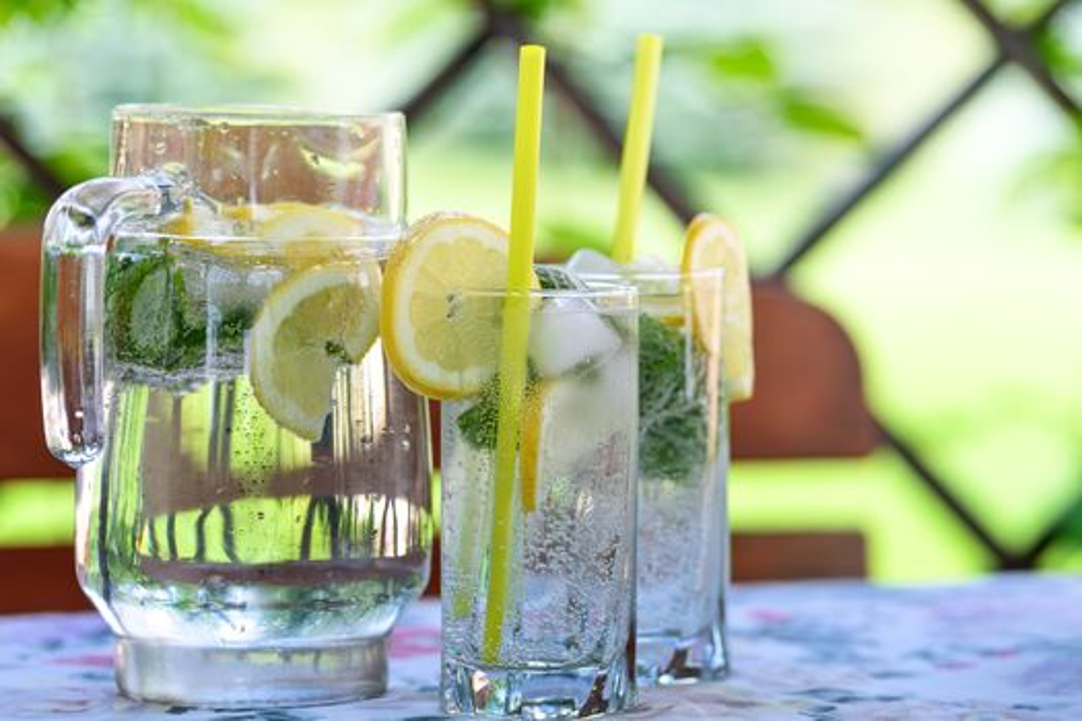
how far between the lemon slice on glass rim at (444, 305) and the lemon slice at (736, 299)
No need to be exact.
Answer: approximately 166mm
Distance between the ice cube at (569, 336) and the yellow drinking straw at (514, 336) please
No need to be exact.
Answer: approximately 19mm
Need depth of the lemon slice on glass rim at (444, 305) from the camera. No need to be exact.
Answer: approximately 1127mm
